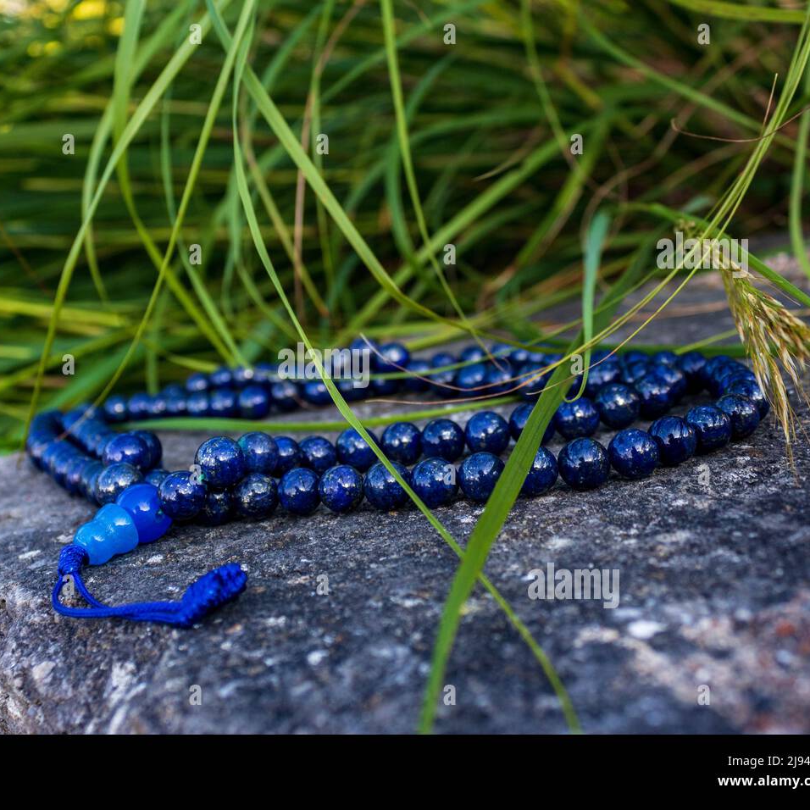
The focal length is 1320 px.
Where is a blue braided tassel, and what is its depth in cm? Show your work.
Location: (151, 612)
Edges: (52, 592), (239, 594)
Apparent span = √((239 - 52)² + (594 - 592)²) = 187 px
Actual span ≈ 2.8 cm
Depth = focal length × actual span / apparent span = 1320 × 2.8 / 187 = 19.8 cm
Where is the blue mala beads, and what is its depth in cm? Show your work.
Location: (356, 458)
Edges: (69, 491), (757, 387)
Apparent span = √((757 - 69)² + (491 - 387)²) = 696 px
Actual span ≈ 12.9 cm
Depth = focal length × actual span / apparent span = 1320 × 12.9 / 696 = 24.5 cm
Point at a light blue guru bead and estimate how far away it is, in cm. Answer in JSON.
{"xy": [107, 535], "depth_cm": 22.6}
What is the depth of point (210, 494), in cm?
23.7
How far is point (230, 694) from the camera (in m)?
0.185
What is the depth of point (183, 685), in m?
0.189
